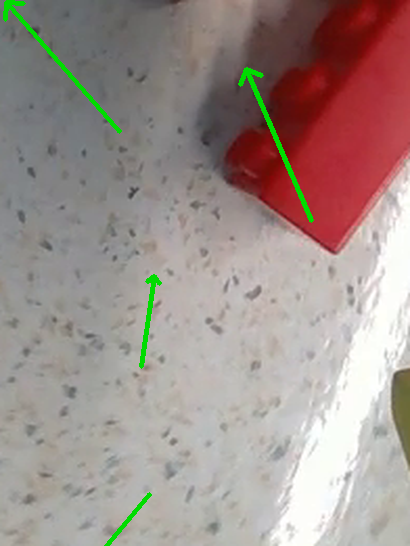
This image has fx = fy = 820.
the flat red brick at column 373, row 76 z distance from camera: 0.152 m.
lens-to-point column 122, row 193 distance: 0.179 m.
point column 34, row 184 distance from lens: 0.175 m.
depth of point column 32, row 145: 0.173 m.
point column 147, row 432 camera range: 0.192 m.
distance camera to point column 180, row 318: 0.187 m.
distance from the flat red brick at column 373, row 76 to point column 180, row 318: 0.069 m.
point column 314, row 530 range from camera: 0.204 m.
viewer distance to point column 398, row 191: 0.190 m.
